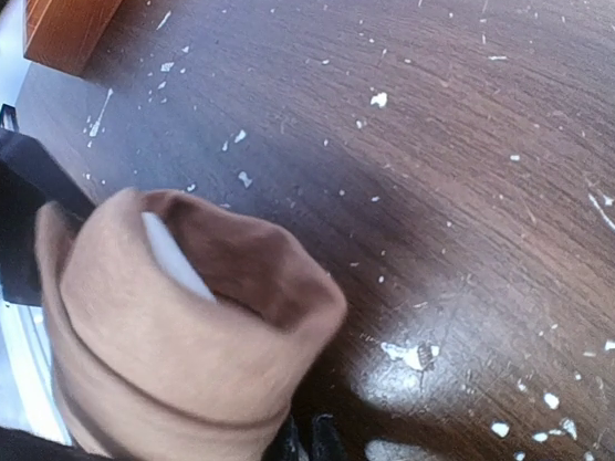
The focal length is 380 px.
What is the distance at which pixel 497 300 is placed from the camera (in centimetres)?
7.5

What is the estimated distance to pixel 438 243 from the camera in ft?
0.276

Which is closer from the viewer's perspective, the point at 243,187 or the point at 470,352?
the point at 470,352

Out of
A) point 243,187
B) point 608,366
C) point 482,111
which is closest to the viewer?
point 608,366

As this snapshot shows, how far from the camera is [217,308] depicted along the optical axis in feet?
0.211

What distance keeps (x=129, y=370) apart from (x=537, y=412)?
0.285 feet

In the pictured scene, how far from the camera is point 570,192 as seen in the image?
0.225ft

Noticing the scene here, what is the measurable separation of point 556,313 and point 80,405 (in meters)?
0.108

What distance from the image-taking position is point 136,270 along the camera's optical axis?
0.063 meters

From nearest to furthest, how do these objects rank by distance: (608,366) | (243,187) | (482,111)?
(608,366) < (482,111) < (243,187)

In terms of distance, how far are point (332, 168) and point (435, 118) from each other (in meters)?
0.031

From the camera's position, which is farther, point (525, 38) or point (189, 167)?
point (189, 167)

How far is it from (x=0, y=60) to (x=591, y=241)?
0.646 metres

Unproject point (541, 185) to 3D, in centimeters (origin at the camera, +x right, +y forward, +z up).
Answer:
(5.2, 7.2, 1.0)

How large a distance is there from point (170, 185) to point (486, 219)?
0.115 meters

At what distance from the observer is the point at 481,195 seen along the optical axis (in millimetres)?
80

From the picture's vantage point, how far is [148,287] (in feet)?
0.206

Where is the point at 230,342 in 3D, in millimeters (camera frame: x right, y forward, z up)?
(-14, 64, -20)

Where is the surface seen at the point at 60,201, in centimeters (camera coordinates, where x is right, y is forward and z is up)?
(-7.1, 9.2, 0.8)

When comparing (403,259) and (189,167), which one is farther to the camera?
(189,167)

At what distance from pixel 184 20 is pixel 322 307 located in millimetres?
156

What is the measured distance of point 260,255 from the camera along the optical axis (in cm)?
8.6

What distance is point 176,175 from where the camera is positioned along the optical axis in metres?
0.141
